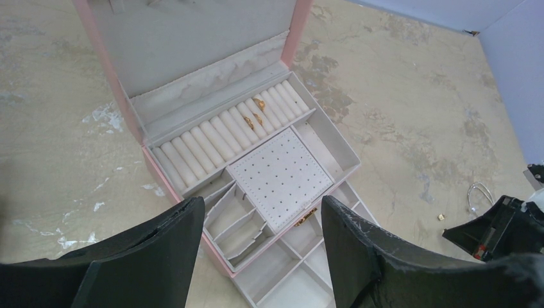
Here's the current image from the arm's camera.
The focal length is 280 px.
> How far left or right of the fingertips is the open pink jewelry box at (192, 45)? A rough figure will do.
left: 0.07 metres
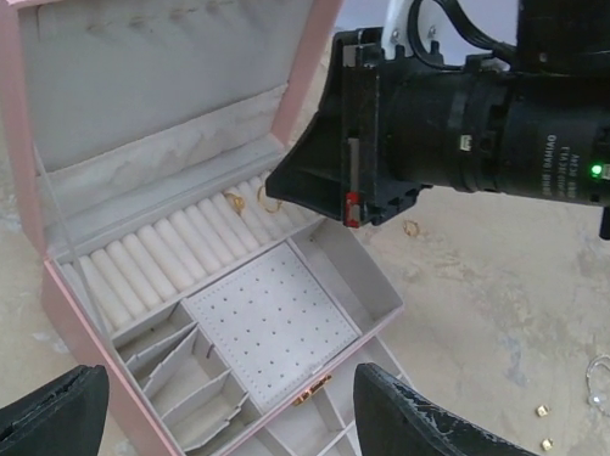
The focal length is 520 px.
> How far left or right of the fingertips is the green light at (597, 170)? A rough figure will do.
right: 0.14 metres
